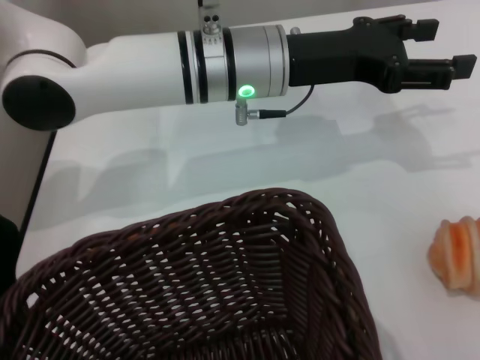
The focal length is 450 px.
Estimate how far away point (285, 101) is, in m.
0.57
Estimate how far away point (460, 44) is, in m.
0.64
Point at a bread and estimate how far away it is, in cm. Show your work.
Location: (457, 251)
Endpoints: (453, 223), (453, 292)
Span in the image = 292 - 223 = 69 px
Actual span ~ 5.7 cm
Depth = focal length * actual span / span in the image = 450 * 5.7 / 69 = 37.2 cm
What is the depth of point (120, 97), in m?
0.34
